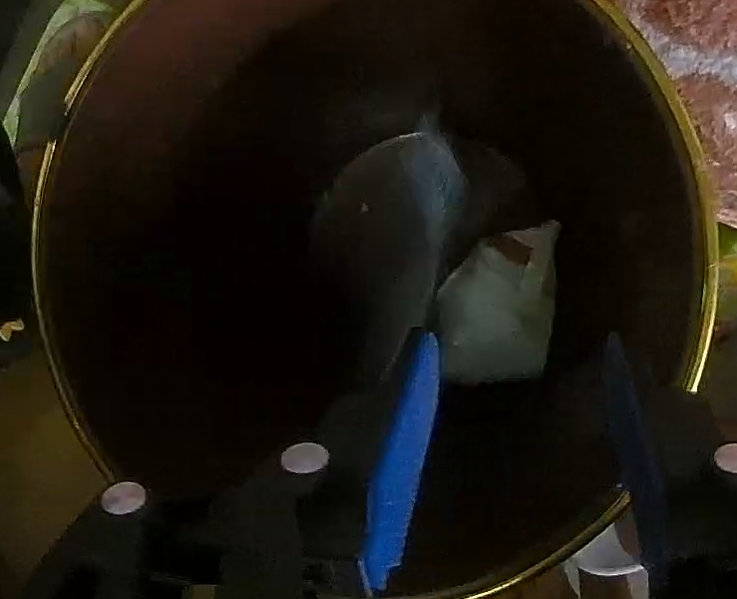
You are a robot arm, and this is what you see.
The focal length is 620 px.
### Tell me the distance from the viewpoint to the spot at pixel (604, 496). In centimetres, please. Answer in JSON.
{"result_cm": 17.7}

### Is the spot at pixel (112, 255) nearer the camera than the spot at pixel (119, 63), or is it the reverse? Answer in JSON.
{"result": "spot at pixel (119, 63)"}

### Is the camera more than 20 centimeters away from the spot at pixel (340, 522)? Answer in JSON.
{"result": false}

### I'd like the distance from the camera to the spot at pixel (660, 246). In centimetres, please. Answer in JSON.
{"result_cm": 19.1}

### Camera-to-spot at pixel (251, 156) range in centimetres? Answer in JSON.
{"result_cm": 34.3}

